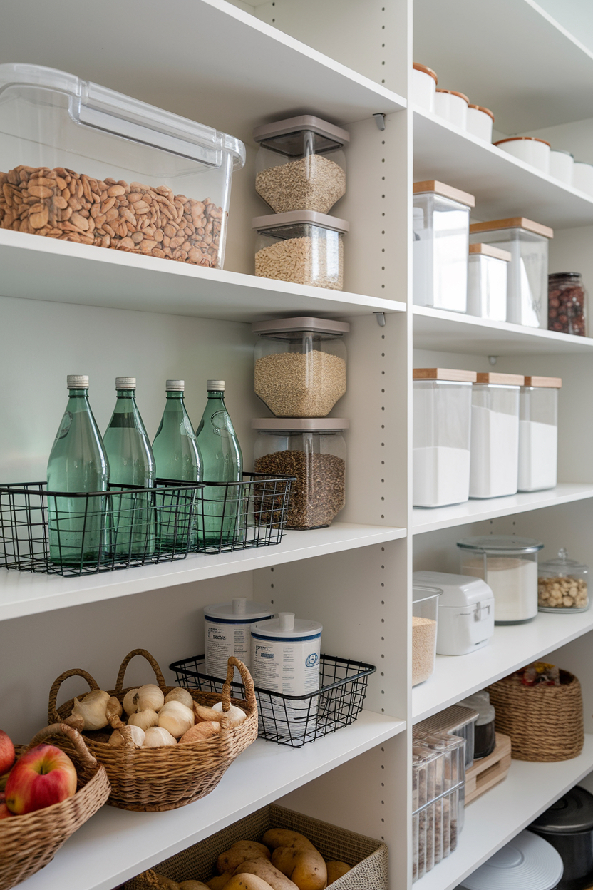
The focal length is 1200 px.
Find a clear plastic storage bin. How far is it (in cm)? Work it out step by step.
Location: (441, 435)
Edges: (439, 505), (442, 368)
Size in the image = √((442 − 439)² + (505 − 368)²) = 137 px
Real size ≈ 26.7 cm
Distance from the camera = focal length × real size ÷ size in the image = 1200 × 26.7 ÷ 137 = 233.9 cm
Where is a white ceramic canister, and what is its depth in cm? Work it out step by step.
Location: (286, 672)
Edges: (286, 612), (286, 737)
Size in the image = 737 − 612 = 125 px
Real size ≈ 20.1 cm
Distance from the camera = focal length × real size ÷ size in the image = 1200 × 20.1 ÷ 125 = 193.0 cm
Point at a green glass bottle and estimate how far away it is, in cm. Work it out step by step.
Location: (78, 477)
Edges: (75, 564), (79, 376)
Size in the image = √((79 − 75)² + (564 − 376)²) = 188 px
Real size ≈ 26.1 cm
Distance from the camera = focal length × real size ÷ size in the image = 1200 × 26.1 ÷ 188 = 166.6 cm
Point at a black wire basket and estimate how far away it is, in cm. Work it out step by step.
Location: (295, 709)
Edges: (178, 682), (361, 705)
Size in the image = √((361 − 178)² + (705 − 682)²) = 184 px
Real size ≈ 30.6 cm
Distance from the camera = focal length × real size ÷ size in the image = 1200 × 30.6 ÷ 184 = 199.6 cm
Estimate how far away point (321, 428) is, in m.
2.00
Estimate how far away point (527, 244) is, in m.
2.58
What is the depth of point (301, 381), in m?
2.01
